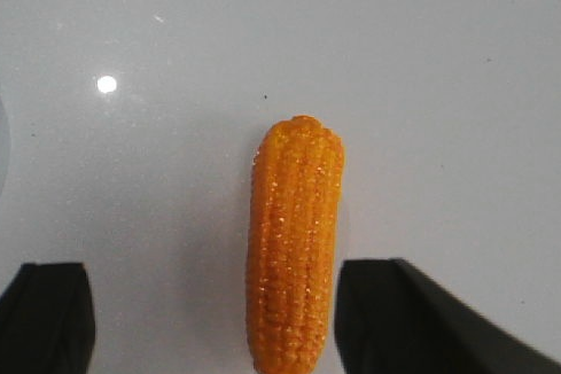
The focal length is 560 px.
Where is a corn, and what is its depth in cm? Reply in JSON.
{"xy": [294, 251], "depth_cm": 26.6}
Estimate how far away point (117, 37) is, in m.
0.37
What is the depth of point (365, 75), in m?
0.36
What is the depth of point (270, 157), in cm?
28.8
